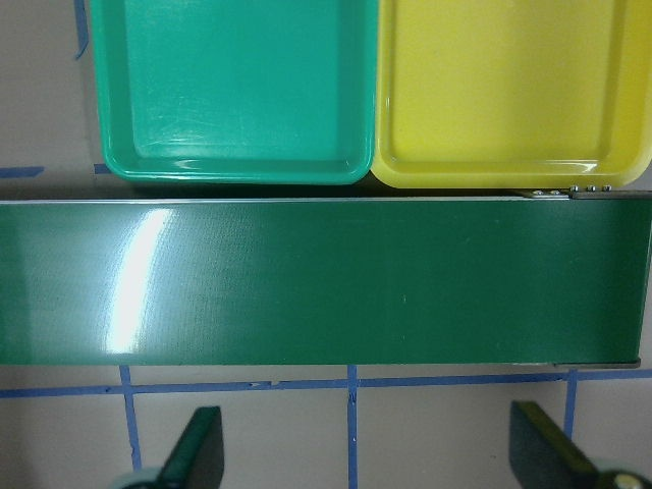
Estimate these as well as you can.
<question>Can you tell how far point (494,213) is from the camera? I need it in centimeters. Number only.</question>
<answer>40.5</answer>
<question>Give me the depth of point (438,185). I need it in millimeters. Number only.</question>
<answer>436</answer>
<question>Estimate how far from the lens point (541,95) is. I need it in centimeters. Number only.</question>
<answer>44.8</answer>
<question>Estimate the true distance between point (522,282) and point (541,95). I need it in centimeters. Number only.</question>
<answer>18.0</answer>
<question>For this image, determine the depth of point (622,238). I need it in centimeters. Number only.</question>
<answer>40.9</answer>
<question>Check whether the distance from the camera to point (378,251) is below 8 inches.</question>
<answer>Nope.</answer>
